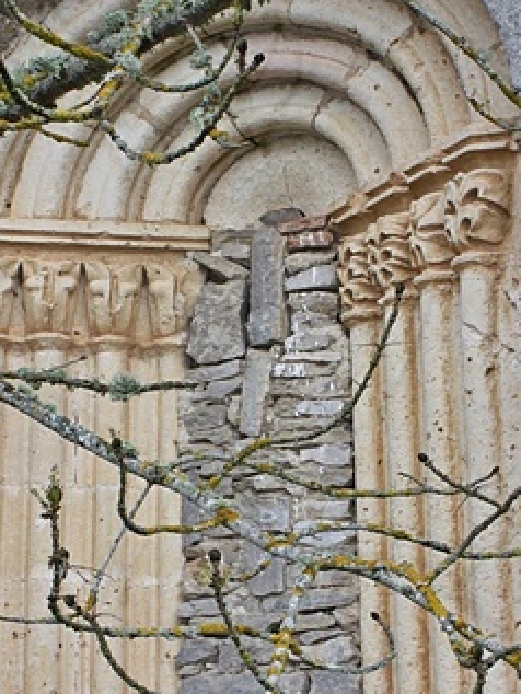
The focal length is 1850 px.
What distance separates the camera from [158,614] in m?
6.07

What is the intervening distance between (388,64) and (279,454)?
134 cm

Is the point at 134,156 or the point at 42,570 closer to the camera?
the point at 134,156

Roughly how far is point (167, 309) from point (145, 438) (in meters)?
0.45

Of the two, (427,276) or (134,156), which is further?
(427,276)

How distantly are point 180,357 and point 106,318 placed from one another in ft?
0.98

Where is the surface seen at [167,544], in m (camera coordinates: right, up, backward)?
(-0.31, -0.66, -6.17)

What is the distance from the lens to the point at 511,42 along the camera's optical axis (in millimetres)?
5580

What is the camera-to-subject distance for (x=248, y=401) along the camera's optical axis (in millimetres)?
6170

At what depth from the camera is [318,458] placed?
6054 millimetres

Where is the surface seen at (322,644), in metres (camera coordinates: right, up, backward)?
(0.20, -0.94, -5.84)

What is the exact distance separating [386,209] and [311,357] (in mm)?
558

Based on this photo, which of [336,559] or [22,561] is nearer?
[336,559]

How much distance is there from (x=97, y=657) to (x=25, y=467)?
27.5 inches

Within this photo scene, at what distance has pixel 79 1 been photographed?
258 inches

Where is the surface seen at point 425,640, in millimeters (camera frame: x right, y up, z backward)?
(500, -888, -5585)

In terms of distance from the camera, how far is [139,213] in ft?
21.3

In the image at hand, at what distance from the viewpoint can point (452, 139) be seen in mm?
5729

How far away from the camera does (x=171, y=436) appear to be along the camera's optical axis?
20.6 feet

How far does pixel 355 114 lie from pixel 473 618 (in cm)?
186

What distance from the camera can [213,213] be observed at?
21.5ft
